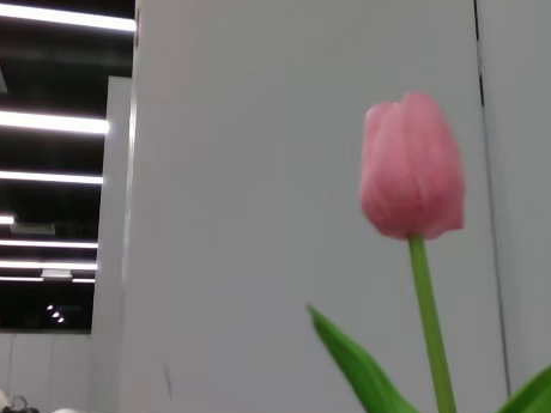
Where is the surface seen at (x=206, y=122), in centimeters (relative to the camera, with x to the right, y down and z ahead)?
(-6.6, -8.0, 70.8)

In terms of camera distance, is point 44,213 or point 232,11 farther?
point 44,213

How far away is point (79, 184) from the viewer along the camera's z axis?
4.090 metres

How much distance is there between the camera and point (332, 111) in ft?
2.397

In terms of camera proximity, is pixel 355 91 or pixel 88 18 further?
pixel 88 18

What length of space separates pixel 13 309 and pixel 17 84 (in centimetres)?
130.4

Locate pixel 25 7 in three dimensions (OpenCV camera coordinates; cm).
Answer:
(-95.4, -76.2, 283.8)

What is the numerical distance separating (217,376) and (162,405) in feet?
0.176

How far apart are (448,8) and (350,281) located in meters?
0.302

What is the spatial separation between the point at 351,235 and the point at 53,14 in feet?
8.118

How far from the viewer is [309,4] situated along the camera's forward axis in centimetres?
74.6

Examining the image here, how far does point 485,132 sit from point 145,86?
337mm

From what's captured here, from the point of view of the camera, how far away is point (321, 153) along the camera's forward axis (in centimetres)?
72.1

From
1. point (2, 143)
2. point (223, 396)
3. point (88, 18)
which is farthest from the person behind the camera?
point (2, 143)

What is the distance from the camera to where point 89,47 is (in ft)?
10.089

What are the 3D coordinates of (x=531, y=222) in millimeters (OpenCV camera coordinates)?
(244, 15, 718)

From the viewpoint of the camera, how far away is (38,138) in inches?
152.28

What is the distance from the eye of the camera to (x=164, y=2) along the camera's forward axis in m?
0.722

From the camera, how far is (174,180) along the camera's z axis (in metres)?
0.693

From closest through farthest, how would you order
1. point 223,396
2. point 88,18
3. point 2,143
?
point 223,396, point 88,18, point 2,143

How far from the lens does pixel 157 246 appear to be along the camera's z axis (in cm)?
68.0

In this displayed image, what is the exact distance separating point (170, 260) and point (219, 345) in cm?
8.9
